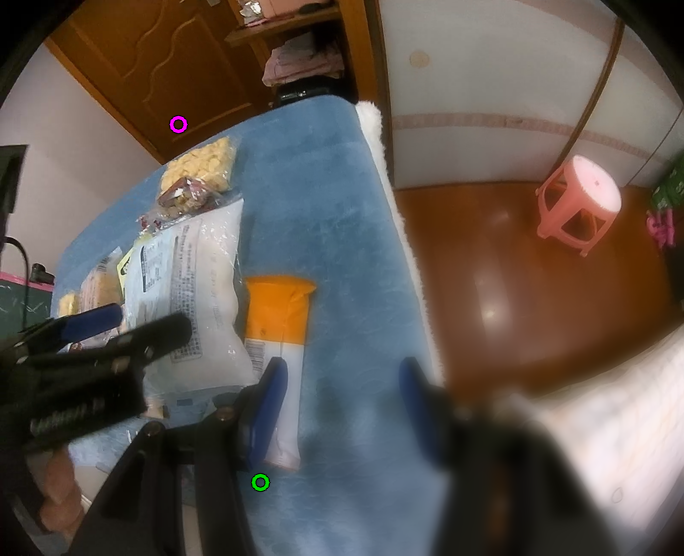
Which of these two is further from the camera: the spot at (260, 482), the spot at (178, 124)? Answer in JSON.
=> {"result": "spot at (178, 124)"}
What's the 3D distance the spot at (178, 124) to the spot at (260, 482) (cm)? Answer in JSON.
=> {"result_cm": 159.0}
